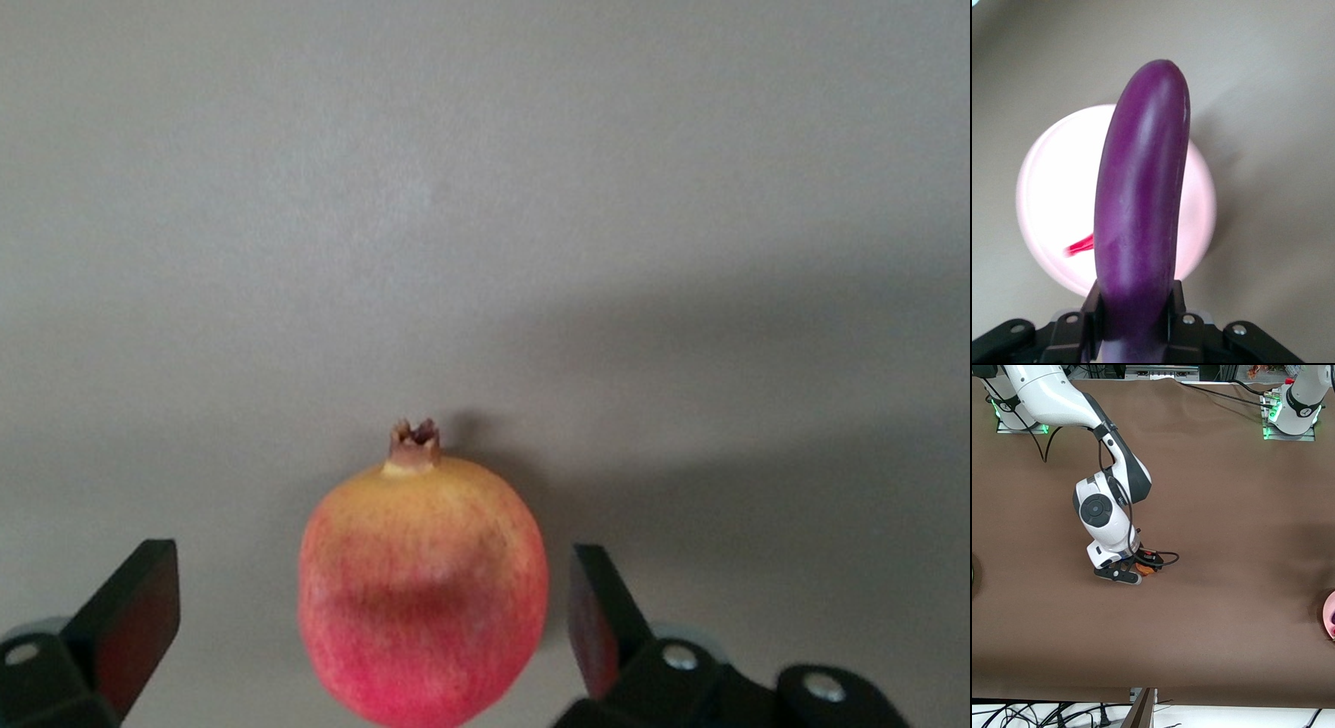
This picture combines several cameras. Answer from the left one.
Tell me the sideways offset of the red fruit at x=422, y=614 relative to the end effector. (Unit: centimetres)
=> right: 1.1 cm
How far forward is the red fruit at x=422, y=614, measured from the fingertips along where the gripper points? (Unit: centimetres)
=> 0.6 cm
